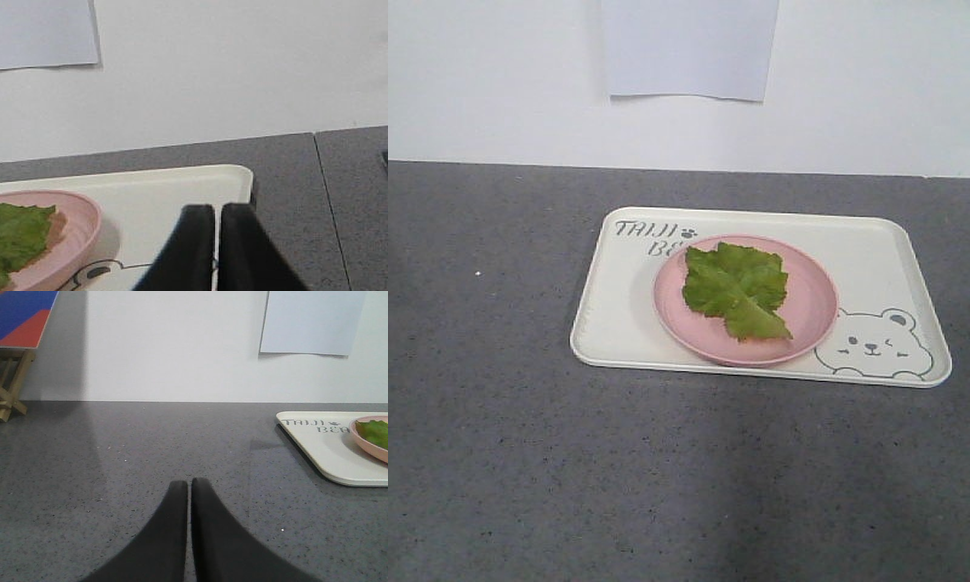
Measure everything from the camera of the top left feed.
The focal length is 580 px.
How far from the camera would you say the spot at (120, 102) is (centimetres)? 71.6 cm
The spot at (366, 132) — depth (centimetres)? 66.2 cm
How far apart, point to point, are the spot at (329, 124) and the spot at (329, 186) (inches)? 7.1 in
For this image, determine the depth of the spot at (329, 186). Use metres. 0.528 m
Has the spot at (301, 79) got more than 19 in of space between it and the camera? yes
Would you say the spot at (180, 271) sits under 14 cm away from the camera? yes
